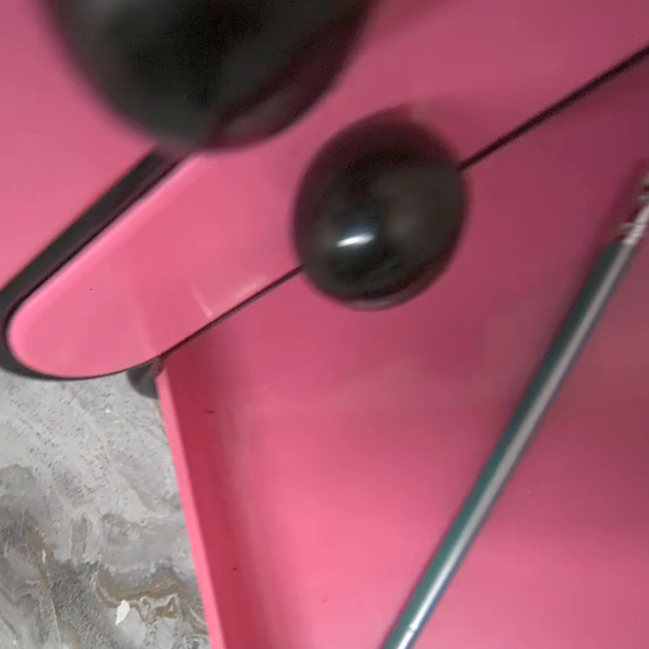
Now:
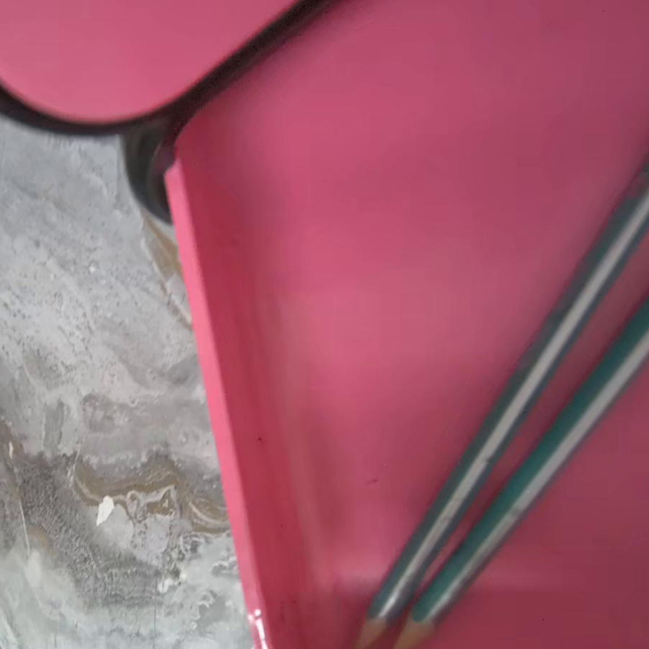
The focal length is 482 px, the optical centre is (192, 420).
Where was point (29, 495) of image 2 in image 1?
[59, 596]
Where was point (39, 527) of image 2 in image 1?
[68, 624]
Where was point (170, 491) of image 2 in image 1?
[174, 598]
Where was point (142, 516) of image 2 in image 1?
[152, 618]
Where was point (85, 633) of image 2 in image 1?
out of view
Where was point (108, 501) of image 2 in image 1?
[125, 605]
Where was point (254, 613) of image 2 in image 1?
out of view
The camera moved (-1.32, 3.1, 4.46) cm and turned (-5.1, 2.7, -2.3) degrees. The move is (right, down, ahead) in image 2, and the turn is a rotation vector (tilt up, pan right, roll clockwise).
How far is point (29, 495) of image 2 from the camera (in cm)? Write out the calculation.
Same point in image 1: (59, 596)
Lens distortion: small, but non-square pixels can throw off triangulation
Estimated depth ≈ 22.3 cm
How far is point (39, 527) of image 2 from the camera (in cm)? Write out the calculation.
Same point in image 1: (68, 624)
Lens distortion: small, but non-square pixels can throw off triangulation
Estimated depth ≈ 21.9 cm
